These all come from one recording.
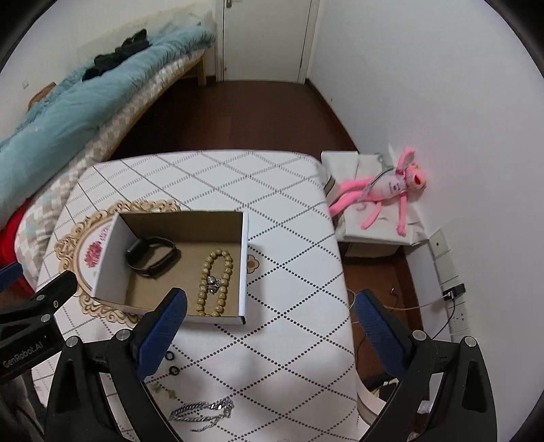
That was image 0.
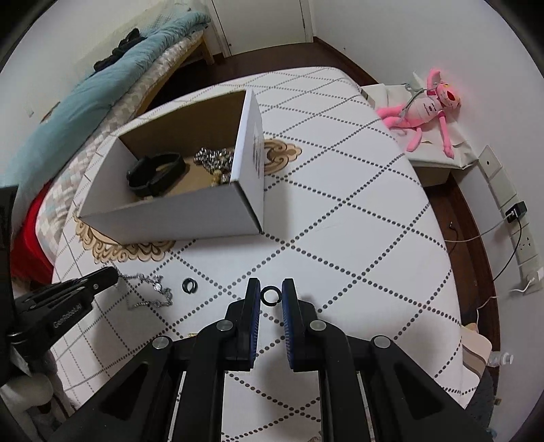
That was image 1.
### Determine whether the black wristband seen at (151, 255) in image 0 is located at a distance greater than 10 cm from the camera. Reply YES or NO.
YES

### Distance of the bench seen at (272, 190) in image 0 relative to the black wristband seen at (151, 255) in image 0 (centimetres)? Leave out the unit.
22.1

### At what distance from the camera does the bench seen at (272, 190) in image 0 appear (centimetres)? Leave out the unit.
35.4

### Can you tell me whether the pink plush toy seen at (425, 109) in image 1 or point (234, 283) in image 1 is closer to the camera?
point (234, 283) in image 1

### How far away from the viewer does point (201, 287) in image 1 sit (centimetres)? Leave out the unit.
16.7

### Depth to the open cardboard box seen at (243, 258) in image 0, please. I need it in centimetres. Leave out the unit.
20.9

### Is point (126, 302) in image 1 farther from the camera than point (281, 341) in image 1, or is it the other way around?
point (126, 302) in image 1

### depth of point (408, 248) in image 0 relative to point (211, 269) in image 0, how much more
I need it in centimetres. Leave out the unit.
43.5

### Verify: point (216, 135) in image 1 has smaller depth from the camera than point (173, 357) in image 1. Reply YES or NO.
NO

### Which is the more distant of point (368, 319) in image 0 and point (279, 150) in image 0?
point (279, 150) in image 0

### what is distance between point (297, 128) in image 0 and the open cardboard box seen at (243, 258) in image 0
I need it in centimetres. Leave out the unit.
130.4

